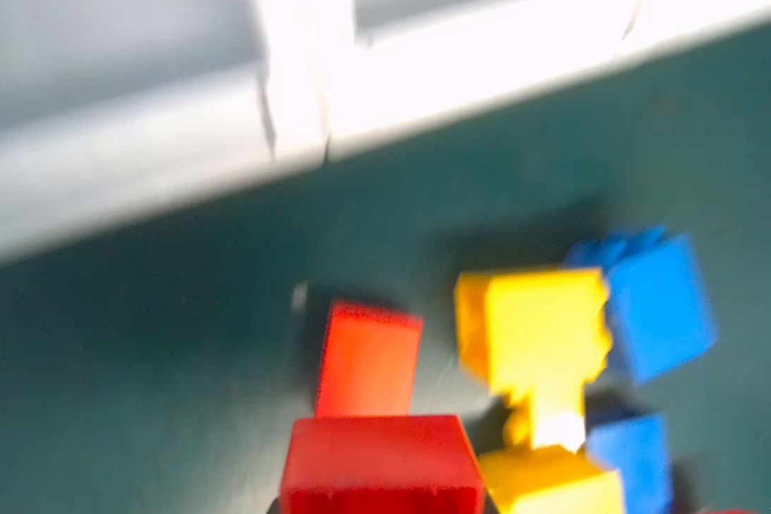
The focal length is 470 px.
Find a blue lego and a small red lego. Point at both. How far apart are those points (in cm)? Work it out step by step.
Blue lego: at (661, 326), depth ≈ 16.4 cm
Small red lego: at (371, 349), depth ≈ 16.3 cm
Offset across the image ≈ 10.1 cm
Depth offset = 16.4 − 16.3 = 0.1 cm
Distance = √(offset across the image² + depth offset²) = √(10.1² + 0.1²) = 10.1 cm
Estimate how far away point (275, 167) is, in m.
0.173
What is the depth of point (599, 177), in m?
0.194
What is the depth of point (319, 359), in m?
0.176
